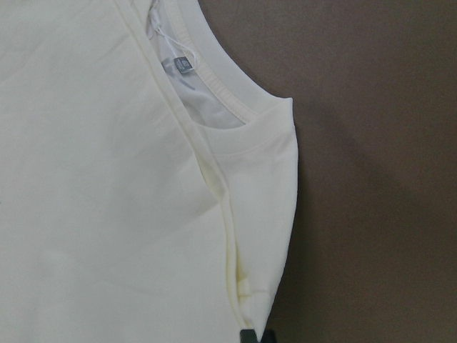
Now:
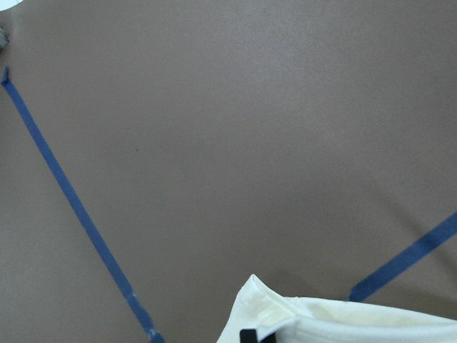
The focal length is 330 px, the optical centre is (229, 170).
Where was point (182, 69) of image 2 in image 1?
out of view
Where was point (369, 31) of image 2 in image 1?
out of view
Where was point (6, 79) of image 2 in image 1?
out of view
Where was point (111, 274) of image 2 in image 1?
out of view
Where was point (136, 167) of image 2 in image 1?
out of view
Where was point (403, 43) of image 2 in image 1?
out of view
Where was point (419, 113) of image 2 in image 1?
out of view
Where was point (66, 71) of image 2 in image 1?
out of view
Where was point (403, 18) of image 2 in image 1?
out of view
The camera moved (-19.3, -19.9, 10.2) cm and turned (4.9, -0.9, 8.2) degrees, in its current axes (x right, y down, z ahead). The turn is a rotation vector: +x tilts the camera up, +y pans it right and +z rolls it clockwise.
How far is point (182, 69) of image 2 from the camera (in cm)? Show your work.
Match in image 1: out of view, so can't triangulate
Depth by eye ≈ 27.9 cm
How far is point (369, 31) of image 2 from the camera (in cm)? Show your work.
Match in image 1: out of view, so can't triangulate
Depth by eye ≈ 23.8 cm
